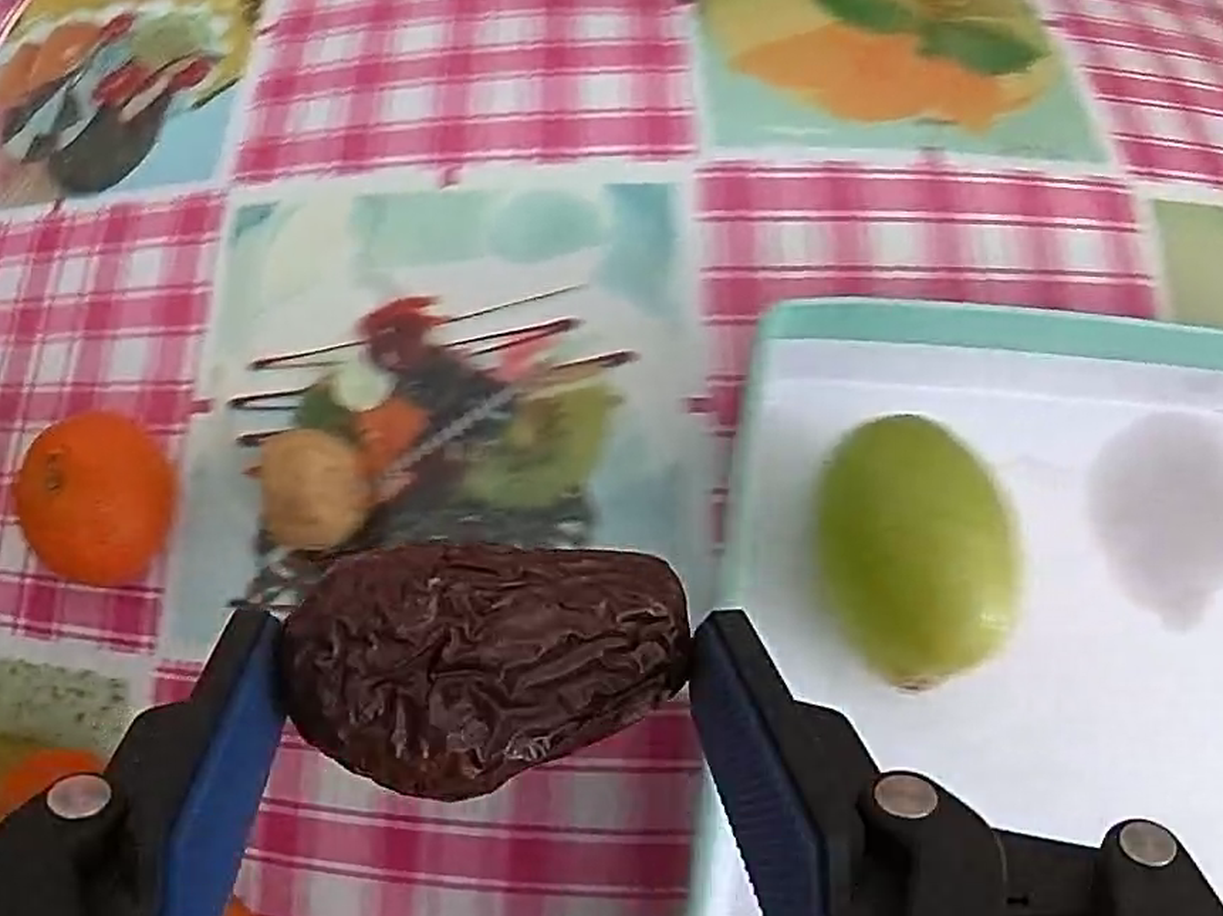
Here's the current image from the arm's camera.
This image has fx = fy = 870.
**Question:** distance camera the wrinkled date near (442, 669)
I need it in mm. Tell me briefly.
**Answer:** The z-distance from the camera to the wrinkled date near (442, 669) is 100 mm.

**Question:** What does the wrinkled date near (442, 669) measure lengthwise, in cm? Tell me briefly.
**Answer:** At its longest, the wrinkled date near (442, 669) measures roughly 5.1 cm.

